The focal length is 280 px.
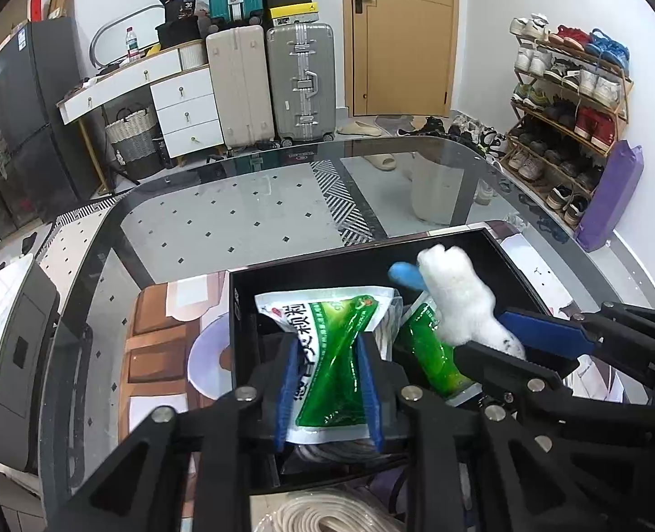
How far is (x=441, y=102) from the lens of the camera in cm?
193.1

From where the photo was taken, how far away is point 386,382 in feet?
0.274

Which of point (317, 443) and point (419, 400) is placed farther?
point (317, 443)

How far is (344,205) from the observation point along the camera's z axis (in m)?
1.074

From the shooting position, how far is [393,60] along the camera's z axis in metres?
1.623

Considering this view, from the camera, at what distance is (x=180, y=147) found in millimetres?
1353

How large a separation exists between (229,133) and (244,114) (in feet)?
0.463

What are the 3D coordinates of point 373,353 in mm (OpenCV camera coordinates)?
(17, 33, 100)

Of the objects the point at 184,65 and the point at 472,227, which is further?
the point at 184,65

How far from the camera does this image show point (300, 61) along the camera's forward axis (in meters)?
1.145

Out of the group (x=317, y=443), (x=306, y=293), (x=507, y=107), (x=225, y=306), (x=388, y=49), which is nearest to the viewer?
(x=317, y=443)

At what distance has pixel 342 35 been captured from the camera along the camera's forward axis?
142.9 cm

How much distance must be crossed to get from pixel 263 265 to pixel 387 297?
7.1 cm

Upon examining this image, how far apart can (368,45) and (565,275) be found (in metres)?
2.027

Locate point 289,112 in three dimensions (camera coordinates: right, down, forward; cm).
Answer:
(-21.0, -84.1, 135.7)

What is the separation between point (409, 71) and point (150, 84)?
1794mm

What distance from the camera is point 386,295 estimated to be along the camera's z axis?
0.140 meters

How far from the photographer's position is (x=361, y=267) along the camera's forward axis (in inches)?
6.72

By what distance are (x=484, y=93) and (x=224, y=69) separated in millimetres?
1812

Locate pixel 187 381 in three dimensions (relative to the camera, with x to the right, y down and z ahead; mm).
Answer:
(-106, 87, 179)

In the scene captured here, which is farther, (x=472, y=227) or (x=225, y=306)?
(x=225, y=306)

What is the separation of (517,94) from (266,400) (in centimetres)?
171.9

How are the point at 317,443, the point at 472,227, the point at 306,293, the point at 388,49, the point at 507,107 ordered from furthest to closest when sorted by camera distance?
the point at 388,49, the point at 507,107, the point at 472,227, the point at 306,293, the point at 317,443
